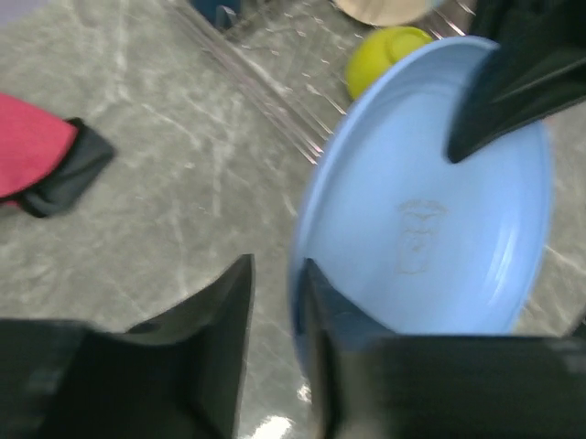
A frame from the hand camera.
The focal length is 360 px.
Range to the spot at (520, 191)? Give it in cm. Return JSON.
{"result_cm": 22.8}
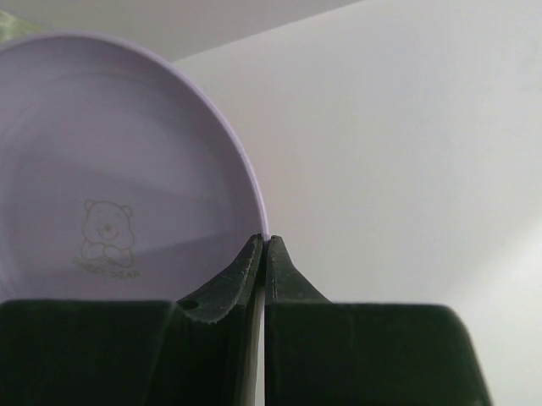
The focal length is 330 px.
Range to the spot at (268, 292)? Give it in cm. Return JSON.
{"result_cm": 8.6}
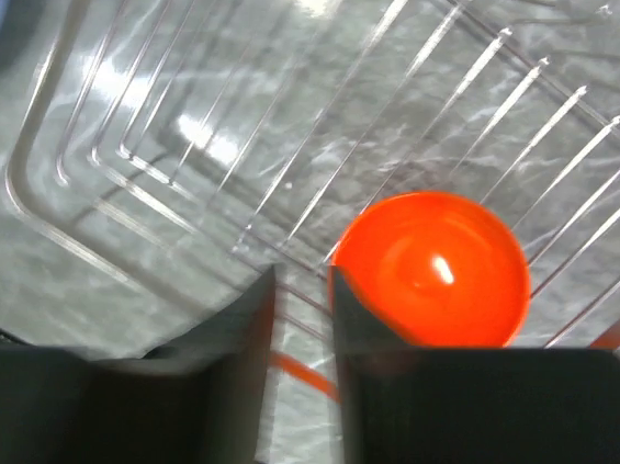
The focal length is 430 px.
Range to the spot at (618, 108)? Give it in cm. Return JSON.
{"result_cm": 28.0}
